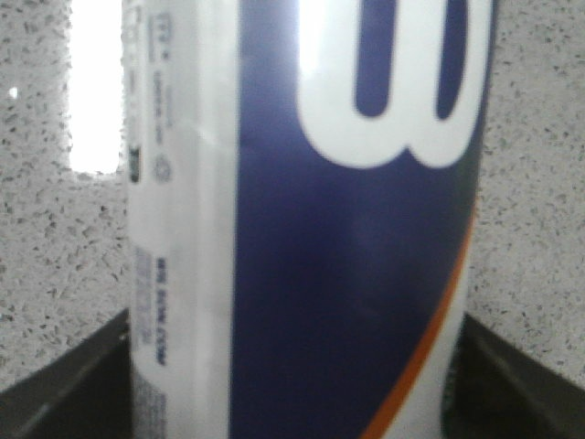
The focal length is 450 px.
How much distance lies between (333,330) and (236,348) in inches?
0.59

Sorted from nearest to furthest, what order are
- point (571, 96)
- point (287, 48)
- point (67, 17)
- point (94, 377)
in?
point (287, 48) → point (94, 377) → point (67, 17) → point (571, 96)

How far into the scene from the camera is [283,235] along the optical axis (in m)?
0.065

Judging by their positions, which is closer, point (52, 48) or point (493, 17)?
point (493, 17)

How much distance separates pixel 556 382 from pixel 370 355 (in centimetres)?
3.1

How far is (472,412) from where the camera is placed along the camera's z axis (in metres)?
0.087

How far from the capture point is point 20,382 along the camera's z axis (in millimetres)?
77

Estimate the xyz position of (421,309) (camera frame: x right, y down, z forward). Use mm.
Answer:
(23, 17, 77)

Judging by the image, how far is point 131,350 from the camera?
0.082 metres

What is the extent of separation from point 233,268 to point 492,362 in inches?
1.99

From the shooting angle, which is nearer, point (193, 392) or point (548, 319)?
point (193, 392)

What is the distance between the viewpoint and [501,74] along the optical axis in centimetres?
15.7

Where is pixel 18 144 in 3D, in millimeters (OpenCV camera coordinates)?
(-79, -19, 132)

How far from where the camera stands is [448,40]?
0.223ft

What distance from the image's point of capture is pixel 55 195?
137 mm

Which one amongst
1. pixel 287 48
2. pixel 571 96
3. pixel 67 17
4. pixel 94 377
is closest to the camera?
pixel 287 48

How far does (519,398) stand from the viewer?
0.072m

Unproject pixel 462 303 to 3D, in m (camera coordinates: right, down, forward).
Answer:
(0.033, 0.018, 0.087)

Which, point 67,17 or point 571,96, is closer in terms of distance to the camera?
point 67,17

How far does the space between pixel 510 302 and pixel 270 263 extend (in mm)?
141

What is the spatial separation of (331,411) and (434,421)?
2.5 cm

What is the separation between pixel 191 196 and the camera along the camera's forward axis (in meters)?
0.064
